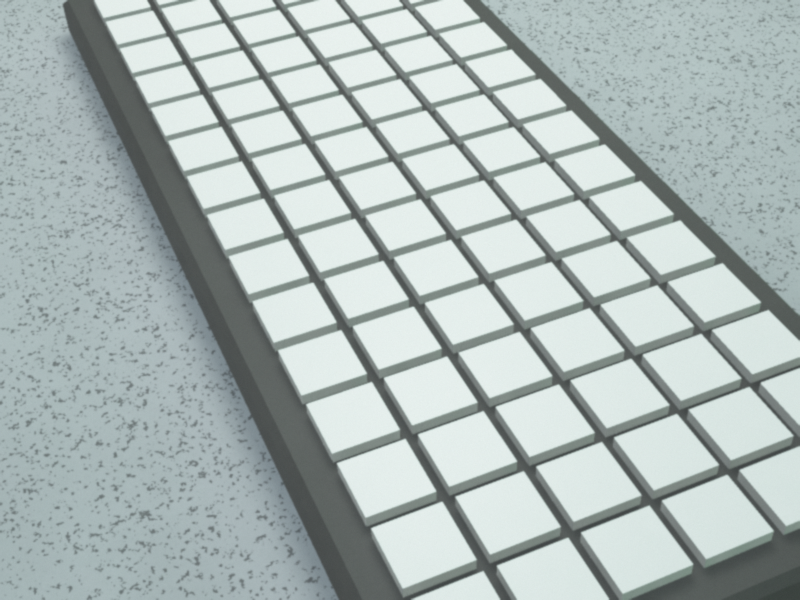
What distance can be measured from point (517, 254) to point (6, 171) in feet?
0.54

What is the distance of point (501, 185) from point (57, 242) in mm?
127

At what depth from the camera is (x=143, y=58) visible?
1.279 feet

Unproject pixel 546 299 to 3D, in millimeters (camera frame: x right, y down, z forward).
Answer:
(36, 0, 300)

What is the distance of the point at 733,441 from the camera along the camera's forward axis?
0.27 metres

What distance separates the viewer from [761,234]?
0.34m

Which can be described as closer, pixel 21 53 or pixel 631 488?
pixel 631 488

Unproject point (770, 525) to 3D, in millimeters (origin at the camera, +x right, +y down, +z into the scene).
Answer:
(76, 46, 252)

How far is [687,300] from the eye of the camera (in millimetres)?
298

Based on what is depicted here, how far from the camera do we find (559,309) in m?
0.30

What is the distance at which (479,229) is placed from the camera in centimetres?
32.5

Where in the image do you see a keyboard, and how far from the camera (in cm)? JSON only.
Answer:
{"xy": [460, 304], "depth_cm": 30.0}

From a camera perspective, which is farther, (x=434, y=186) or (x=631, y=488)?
(x=434, y=186)

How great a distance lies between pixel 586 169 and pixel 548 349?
0.07m

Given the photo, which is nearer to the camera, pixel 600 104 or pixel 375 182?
pixel 375 182

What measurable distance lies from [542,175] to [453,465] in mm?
105

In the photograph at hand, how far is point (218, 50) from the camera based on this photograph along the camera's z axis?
0.39 metres

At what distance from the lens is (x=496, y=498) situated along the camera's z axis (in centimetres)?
25.6
